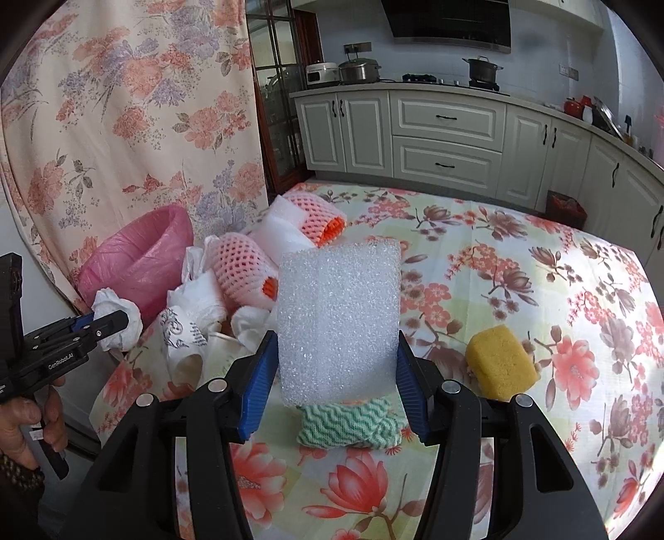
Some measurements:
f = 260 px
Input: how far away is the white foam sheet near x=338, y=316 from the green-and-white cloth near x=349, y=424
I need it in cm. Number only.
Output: 10.7
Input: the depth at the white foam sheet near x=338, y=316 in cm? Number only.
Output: 10.0
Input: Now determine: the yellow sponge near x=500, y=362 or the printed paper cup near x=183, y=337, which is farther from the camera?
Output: printed paper cup
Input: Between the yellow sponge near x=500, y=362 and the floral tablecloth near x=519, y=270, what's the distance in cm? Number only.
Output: 17.0
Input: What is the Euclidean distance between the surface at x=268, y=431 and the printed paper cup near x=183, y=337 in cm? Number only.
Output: 11.6
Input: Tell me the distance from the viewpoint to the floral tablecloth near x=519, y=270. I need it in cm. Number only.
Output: 27.5
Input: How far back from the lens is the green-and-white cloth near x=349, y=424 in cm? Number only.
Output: 15.9
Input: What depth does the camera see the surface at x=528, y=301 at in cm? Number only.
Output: 23.9
